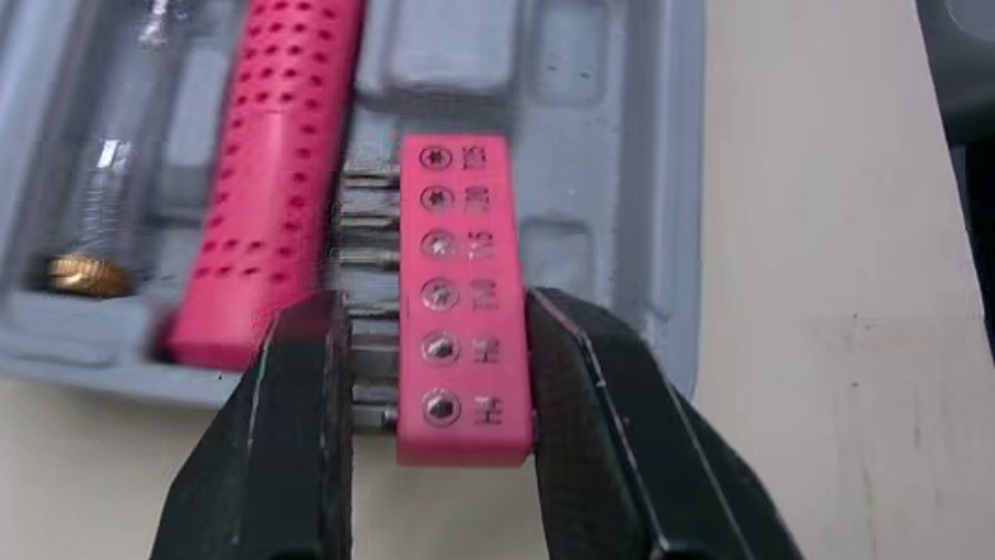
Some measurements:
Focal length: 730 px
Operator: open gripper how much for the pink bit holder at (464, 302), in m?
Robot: 0.016 m.
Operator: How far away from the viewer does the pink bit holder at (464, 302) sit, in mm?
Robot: 97 mm.
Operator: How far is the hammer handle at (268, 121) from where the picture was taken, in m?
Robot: 0.127 m.
